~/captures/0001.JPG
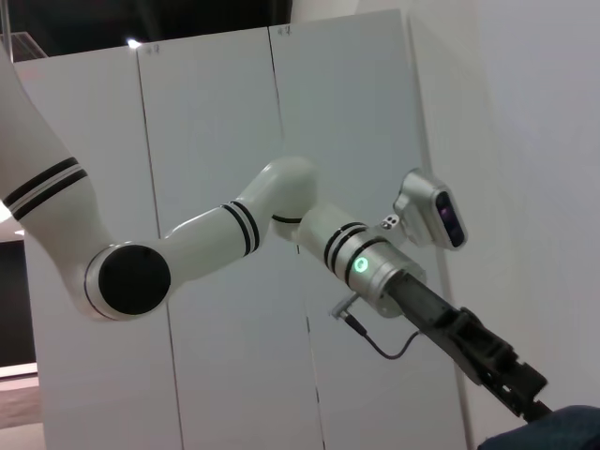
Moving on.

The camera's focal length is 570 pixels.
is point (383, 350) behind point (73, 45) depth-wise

No

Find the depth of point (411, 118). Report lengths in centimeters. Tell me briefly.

Around 159 centimeters.

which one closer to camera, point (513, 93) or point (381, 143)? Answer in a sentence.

That would be point (513, 93).

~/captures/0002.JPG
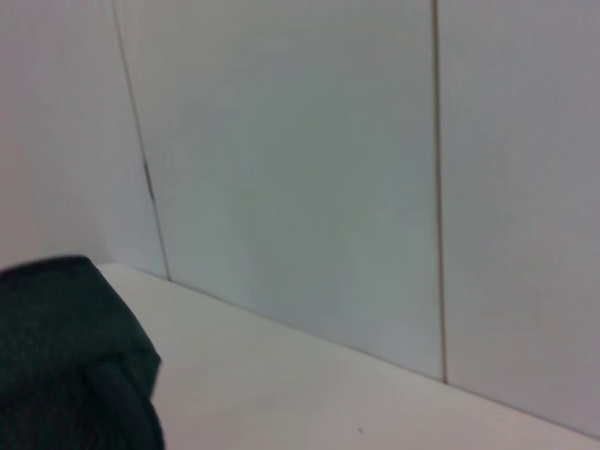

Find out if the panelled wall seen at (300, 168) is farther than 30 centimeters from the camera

Yes

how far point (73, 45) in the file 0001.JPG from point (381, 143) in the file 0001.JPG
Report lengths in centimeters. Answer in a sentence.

They're about 534 centimeters apart.

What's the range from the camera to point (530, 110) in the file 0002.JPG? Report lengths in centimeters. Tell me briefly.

33 centimeters, roughly.

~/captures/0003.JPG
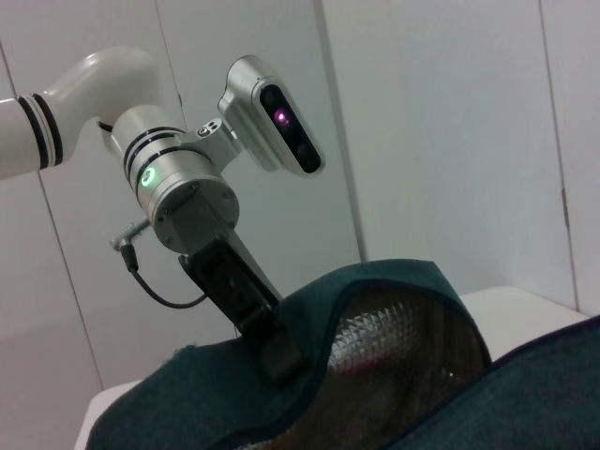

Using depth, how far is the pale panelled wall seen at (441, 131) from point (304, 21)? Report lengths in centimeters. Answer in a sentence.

That's roughly 68 centimeters.

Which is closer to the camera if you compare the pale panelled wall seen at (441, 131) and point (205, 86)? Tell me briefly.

The pale panelled wall seen at (441, 131), I think.

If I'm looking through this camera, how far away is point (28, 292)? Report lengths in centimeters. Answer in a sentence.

It's about 145 centimeters away.

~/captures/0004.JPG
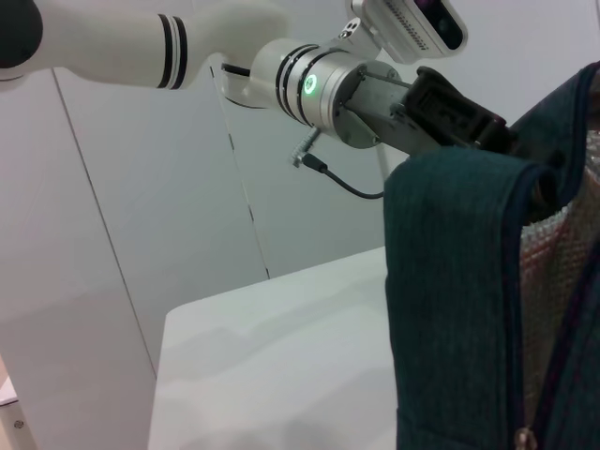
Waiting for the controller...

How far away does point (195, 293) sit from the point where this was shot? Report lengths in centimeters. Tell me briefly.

Around 156 centimeters.

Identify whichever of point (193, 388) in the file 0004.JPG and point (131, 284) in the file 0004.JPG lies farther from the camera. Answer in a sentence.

The farther one is point (131, 284) in the file 0004.JPG.

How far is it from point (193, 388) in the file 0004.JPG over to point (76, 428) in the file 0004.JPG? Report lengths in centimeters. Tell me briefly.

About 123 centimeters, straight-line.

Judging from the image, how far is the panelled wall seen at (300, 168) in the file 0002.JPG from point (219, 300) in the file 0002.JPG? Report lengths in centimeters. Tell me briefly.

Just about 24 centimeters.

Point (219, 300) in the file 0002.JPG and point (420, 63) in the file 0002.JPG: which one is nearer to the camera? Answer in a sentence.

Point (420, 63) in the file 0002.JPG sits closer.

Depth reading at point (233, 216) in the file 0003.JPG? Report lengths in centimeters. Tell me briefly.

43 centimeters or so.

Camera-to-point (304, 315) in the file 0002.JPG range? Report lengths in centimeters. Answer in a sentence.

It's about 54 centimeters away.

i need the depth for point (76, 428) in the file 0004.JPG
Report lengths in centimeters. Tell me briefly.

158 centimeters.

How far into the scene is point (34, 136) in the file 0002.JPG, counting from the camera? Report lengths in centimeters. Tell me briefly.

Roughly 82 centimeters.

